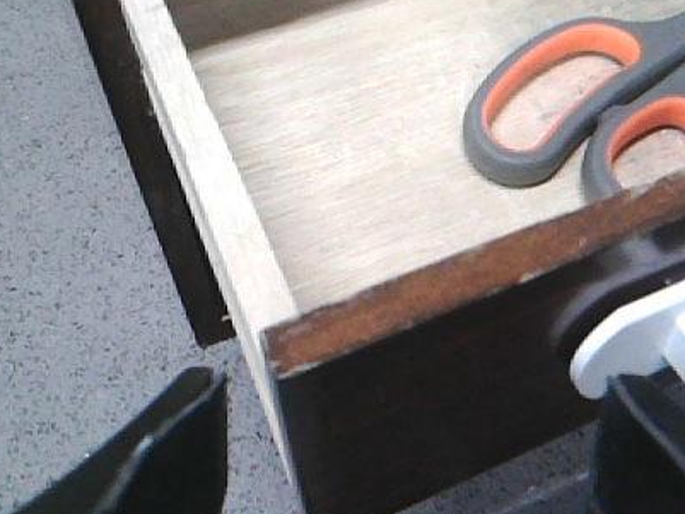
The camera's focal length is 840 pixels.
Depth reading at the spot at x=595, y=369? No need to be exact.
approx. 16 centimetres

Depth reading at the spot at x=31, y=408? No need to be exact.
approx. 34 centimetres

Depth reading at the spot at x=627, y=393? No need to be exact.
approx. 10 centimetres

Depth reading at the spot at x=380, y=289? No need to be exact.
approx. 13 centimetres

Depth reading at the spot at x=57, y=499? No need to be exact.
approx. 8 centimetres

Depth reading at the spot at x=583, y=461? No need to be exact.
approx. 31 centimetres

